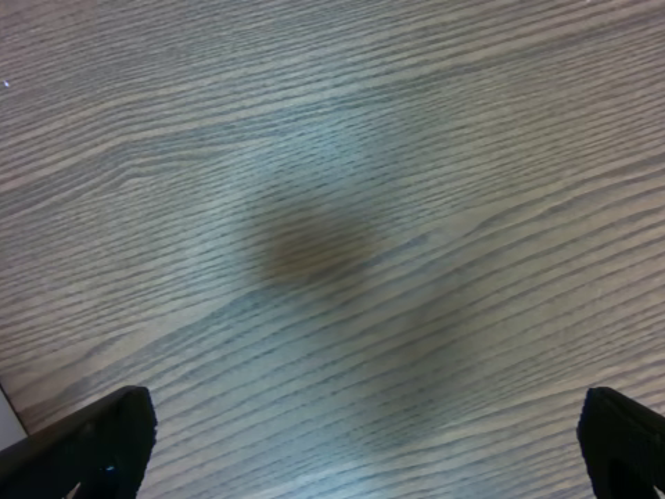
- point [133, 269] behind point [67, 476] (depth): 19.0 cm
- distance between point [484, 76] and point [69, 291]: 26.7 cm
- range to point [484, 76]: 25.4 cm
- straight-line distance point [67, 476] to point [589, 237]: 28.1 cm
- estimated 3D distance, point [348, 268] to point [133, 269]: 12.2 cm
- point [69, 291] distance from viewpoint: 26.2 cm
